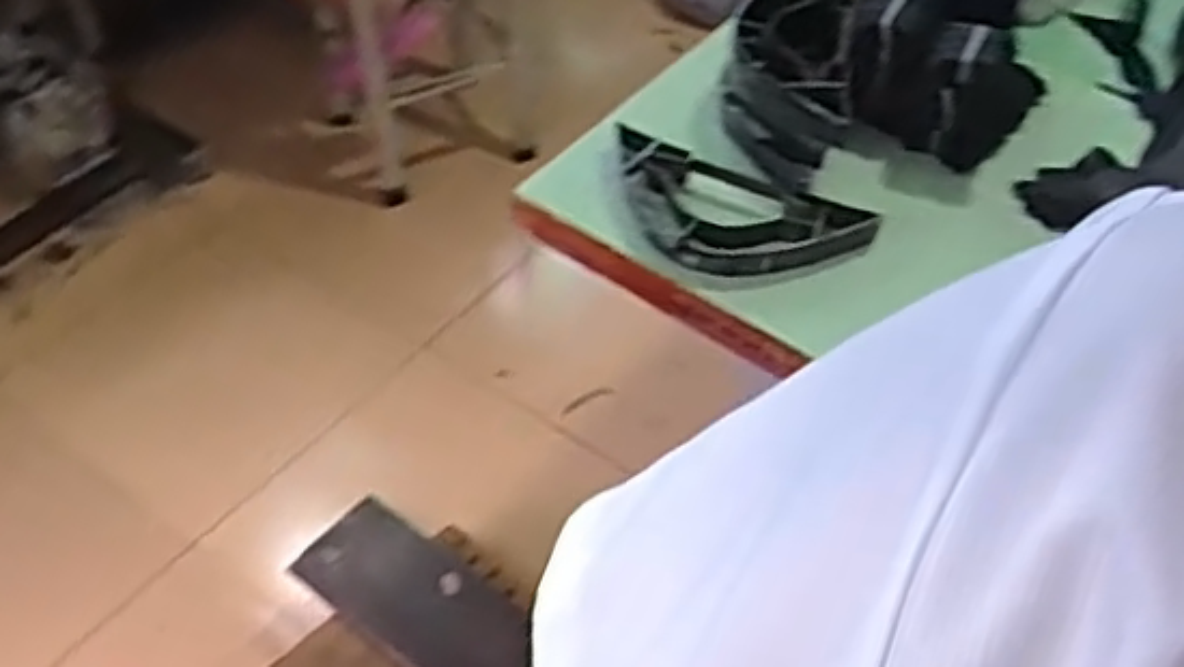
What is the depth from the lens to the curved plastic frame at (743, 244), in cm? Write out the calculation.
Edges: (617, 147), (875, 238)
Physical span parallel to the image plane ≈ 26.0 cm
Span in the image = √((875 - 617)² + (238 - 147)²) = 274 px
Focal length ≈ 1260 px
Distance = focal length · physical span / span in the image = 1260 · 26.0 / 274 = 119.6 cm
